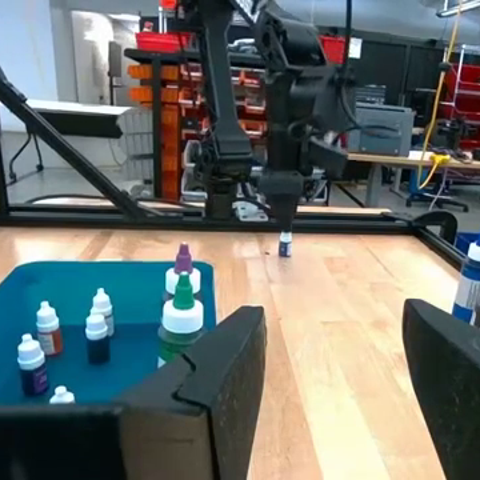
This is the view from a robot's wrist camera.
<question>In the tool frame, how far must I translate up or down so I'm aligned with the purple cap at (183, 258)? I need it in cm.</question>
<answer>7.7 cm down</answer>
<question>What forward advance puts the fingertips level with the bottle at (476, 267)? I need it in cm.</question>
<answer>34.8 cm</answer>
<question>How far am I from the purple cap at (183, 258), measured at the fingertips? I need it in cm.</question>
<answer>25.3 cm</answer>
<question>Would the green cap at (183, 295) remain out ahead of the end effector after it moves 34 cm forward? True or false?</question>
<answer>false</answer>
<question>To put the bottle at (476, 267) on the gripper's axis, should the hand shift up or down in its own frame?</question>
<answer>down</answer>
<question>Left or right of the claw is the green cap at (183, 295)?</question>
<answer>left</answer>
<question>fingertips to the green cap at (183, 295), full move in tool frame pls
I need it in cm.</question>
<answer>8.6 cm left, 8.2 cm down, 16.8 cm forward</answer>
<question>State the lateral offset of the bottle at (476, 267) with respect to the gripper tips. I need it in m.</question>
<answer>0.196 m right</answer>
